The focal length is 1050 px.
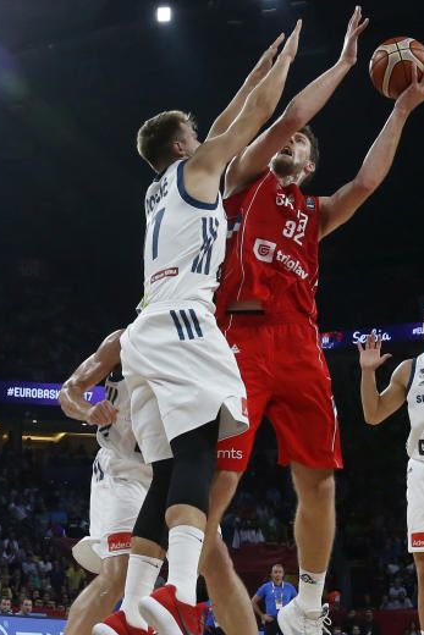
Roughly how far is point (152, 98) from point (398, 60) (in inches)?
672

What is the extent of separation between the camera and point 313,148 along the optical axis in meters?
5.27

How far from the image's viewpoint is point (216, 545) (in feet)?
14.9

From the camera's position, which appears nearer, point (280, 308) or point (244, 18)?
point (280, 308)

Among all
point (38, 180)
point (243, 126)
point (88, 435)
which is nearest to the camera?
point (243, 126)

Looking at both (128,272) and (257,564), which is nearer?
(257,564)

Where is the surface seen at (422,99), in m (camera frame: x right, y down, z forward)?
(1.01, -1.05, 5.11)

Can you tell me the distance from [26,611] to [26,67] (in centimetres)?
1099

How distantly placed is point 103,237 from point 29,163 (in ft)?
13.7

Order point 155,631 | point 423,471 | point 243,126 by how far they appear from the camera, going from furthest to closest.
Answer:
point 423,471 → point 243,126 → point 155,631

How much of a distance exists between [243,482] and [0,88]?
11150 mm

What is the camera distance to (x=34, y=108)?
74.3ft

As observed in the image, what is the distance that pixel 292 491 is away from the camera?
2537 cm

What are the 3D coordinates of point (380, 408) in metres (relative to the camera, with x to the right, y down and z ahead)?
(1.08, 0.58, 6.74)

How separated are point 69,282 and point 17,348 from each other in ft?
10.6

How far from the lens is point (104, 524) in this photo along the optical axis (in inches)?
204

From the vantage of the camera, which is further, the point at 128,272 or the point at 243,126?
the point at 128,272

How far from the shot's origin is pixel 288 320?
4.67 metres

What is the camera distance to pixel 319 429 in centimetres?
462

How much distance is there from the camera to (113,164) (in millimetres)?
25330

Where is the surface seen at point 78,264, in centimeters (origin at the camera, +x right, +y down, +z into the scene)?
(-376, -150, 2991)

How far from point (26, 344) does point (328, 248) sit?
8.78m

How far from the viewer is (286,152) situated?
506cm
